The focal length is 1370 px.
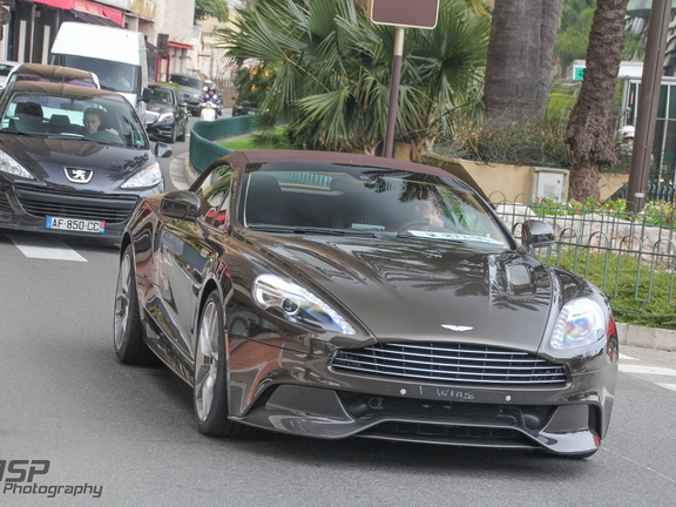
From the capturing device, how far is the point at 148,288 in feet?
25.3

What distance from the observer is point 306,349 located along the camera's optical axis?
5.63 metres

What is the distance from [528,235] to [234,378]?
220 centimetres

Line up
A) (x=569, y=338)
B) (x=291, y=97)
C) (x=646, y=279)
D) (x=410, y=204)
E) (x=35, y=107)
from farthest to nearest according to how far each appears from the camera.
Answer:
(x=291, y=97) → (x=35, y=107) → (x=646, y=279) → (x=410, y=204) → (x=569, y=338)

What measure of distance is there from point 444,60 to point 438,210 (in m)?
14.5

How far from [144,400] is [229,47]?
1676 cm

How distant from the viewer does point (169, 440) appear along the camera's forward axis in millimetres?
6100

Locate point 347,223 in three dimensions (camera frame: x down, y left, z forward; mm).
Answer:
(-155, -52, 7066)

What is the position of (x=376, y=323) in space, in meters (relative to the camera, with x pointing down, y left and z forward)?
(0.29, -0.16, 5.68)

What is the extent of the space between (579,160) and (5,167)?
314 inches

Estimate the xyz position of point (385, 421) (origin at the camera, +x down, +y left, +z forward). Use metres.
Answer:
(0.70, -0.20, 5.69)

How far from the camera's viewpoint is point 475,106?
2250cm

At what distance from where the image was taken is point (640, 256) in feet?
40.2

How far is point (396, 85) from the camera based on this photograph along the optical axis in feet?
43.7

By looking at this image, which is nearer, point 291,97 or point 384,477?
point 384,477

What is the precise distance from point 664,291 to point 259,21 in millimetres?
11864

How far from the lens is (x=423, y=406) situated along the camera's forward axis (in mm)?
5708

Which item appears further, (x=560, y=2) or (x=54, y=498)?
(x=560, y=2)

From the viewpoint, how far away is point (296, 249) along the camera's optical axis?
252 inches

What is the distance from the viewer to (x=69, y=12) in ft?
208

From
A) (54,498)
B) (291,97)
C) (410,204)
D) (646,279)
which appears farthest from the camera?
(291,97)

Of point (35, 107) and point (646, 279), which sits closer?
point (646, 279)

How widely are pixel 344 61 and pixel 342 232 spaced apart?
1532 cm
